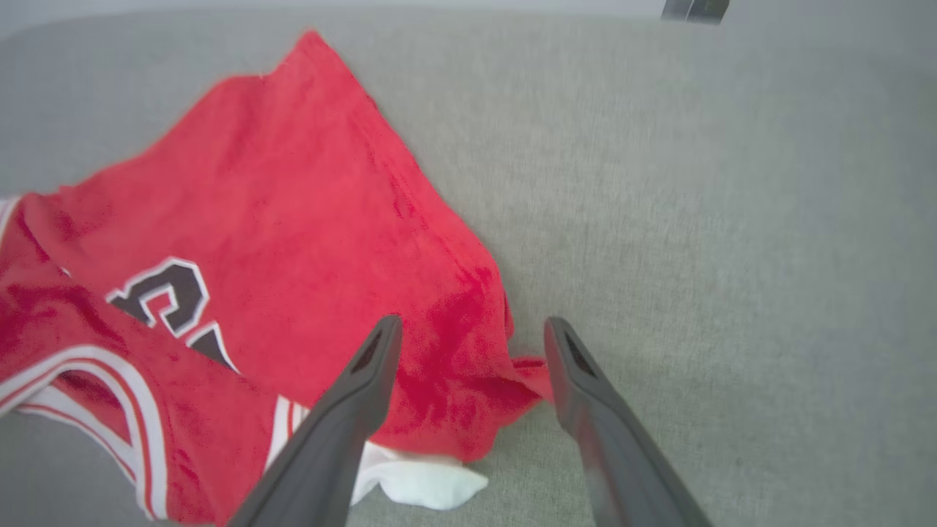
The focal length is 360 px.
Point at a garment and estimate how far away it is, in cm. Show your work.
Location: (293, 219)
Edges: (85, 431), (464, 224)
Size in the image = sqrt((464 - 85)**2 + (431 - 224)**2) = 432 px
Actual size ~ 25.8 cm
Distance from the camera = focal length * actual size / size in the image = 360 * 25.8 / 432 = 21.5 cm
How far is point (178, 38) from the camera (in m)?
0.32
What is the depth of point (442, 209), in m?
0.21
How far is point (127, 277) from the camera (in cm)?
21.2
